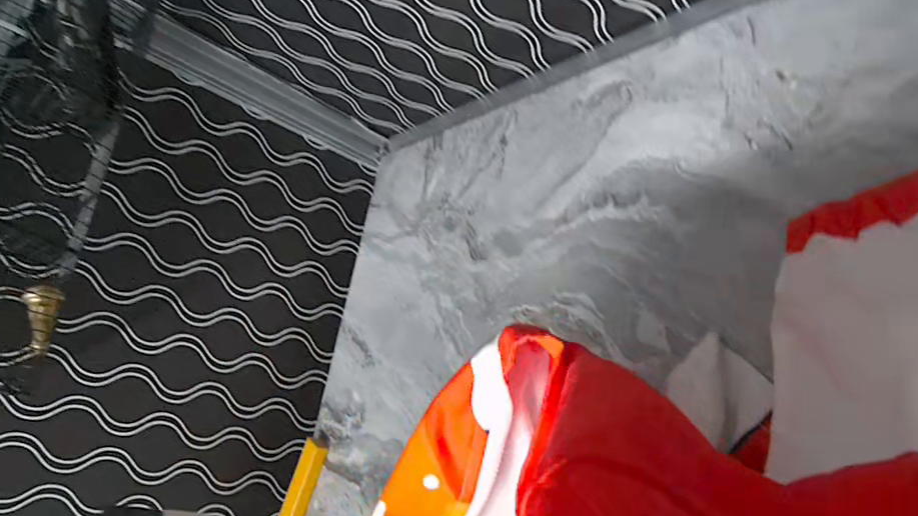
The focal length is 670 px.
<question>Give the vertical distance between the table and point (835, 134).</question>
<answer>Approximately 0.0 centimeters</answer>
